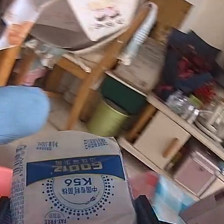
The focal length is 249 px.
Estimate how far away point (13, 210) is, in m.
0.106
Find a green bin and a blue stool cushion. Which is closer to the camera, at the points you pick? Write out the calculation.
Green bin: pixel (111, 116), depth ≈ 159.9 cm
Blue stool cushion: pixel (8, 120), depth ≈ 50.7 cm
Depths: 50.7 < 159.9
Answer: blue stool cushion
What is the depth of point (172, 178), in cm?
146.6
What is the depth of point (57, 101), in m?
1.841
